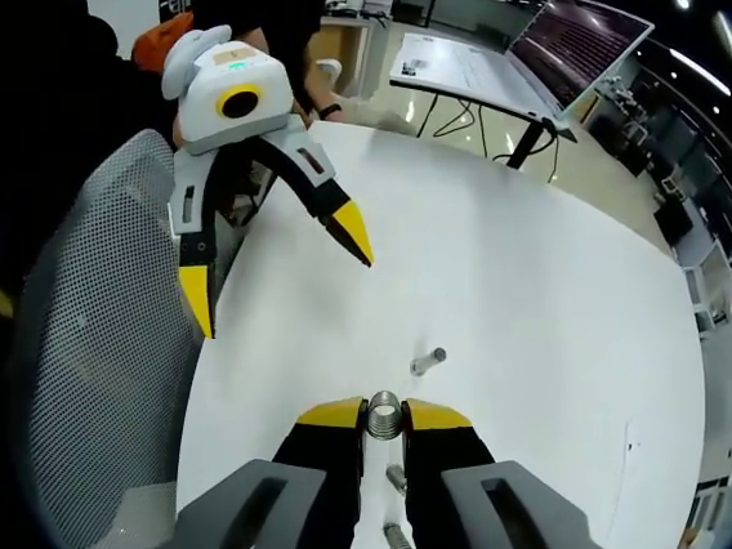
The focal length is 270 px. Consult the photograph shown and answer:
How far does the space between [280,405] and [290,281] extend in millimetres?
123

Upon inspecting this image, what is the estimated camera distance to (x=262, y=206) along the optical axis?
31.9cm

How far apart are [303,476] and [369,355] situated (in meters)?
0.197

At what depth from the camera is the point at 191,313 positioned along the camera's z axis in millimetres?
239

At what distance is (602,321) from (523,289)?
6.66 inches

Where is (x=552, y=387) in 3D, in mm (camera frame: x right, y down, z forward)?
(215, 130, 244)

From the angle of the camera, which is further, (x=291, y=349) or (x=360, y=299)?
(x=360, y=299)

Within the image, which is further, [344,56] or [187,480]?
[344,56]

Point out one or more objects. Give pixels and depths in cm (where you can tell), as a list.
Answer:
- mesh chair (99, 356)
- bare pin (429, 361): 20.3 cm
- spring (384, 414): 11.0 cm

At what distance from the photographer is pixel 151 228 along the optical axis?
18.6 cm

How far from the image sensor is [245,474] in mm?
50

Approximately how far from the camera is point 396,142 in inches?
16.36

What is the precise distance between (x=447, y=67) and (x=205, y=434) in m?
0.551

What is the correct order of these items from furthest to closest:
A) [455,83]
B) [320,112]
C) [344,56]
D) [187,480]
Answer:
[344,56] → [320,112] → [455,83] → [187,480]

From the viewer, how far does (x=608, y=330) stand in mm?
290

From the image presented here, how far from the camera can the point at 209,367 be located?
22.0 centimetres

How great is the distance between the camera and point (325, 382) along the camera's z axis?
0.754 feet

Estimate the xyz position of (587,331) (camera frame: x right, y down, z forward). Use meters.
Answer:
(0.309, 0.078, 0.284)
